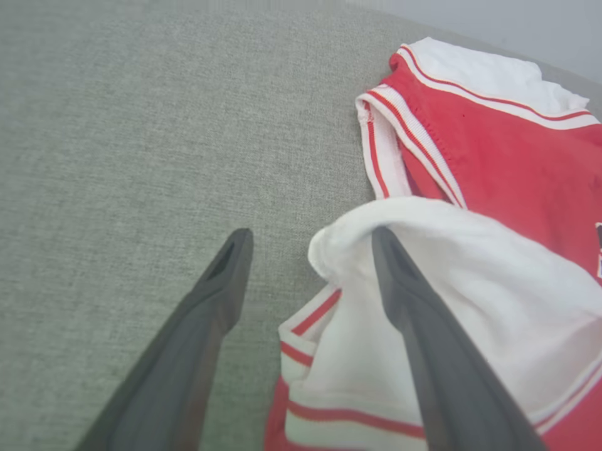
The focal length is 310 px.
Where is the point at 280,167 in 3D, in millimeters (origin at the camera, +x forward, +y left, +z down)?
(160, 10, -30)

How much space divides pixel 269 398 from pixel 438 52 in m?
0.257

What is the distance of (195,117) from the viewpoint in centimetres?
16.6

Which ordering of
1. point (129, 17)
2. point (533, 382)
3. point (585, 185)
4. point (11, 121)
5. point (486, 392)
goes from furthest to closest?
point (129, 17) → point (585, 185) → point (11, 121) → point (533, 382) → point (486, 392)

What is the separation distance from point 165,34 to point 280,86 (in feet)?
0.278

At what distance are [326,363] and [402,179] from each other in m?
0.102

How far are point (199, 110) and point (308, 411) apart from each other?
0.504ft

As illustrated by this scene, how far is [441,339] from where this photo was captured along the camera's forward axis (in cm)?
6.5

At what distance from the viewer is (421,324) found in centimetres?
6.9

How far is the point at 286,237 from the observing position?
0.142 m

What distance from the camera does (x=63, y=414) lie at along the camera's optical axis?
103 mm

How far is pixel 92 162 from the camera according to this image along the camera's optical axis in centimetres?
14.5

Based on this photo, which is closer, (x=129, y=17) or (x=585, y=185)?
(x=585, y=185)

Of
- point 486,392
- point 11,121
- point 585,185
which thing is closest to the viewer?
point 486,392

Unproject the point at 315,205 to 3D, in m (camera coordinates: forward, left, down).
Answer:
(0.152, -0.007, -0.010)

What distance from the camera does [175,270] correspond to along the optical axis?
0.420ft

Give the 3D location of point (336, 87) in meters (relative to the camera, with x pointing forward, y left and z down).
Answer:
(0.199, -0.023, -0.092)

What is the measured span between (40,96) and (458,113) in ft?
0.782

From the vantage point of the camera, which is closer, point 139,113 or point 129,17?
point 139,113

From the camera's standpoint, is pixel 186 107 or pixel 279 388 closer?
pixel 279 388

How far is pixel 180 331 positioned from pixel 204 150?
110 millimetres

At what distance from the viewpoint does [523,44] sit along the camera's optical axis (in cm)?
43.0

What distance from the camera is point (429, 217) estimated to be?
0.109m
